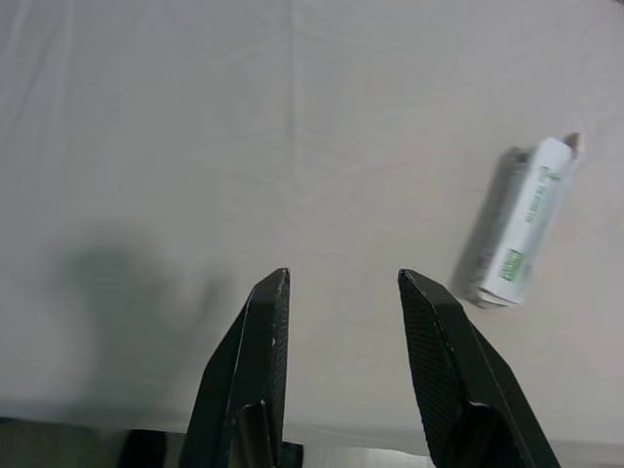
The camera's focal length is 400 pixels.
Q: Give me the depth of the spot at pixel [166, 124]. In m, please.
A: About 0.384 metres.
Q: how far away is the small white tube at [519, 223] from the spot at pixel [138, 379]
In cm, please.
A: ~32.5 centimetres
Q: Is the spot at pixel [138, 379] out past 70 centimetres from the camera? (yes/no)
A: No.
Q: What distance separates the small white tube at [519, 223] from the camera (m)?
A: It's 0.305 metres away.
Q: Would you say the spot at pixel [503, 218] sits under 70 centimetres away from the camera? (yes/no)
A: Yes.
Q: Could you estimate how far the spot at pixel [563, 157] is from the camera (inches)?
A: Approximately 12.5 inches.
